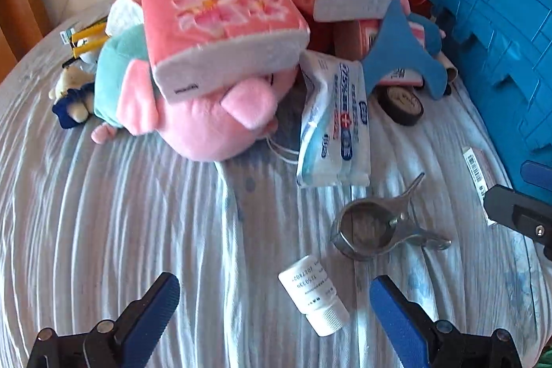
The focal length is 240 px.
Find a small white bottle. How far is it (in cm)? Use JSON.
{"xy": [313, 299], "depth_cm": 13.5}
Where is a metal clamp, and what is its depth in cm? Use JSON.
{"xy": [376, 226], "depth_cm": 18.2}
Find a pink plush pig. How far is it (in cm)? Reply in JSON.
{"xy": [210, 122], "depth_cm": 15.5}
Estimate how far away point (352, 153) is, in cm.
17.8
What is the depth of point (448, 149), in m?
0.232
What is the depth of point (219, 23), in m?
0.097
